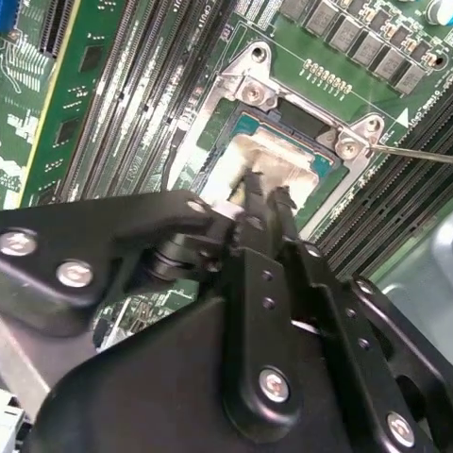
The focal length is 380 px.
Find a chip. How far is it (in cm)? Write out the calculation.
Pixel: (68, 127)
Endpoints: (61, 143), (72, 119)
Size in pixels = sqrt((72 - 61)^2 + (143 - 119)^2) = 26 px
Real size: about 1.0 cm
Distance = focal length * real size / size in pixels = 380 * 1.0 / 26 = 14.6 cm
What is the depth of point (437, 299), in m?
0.171
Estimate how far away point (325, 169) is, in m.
0.162
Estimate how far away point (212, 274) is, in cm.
11.1
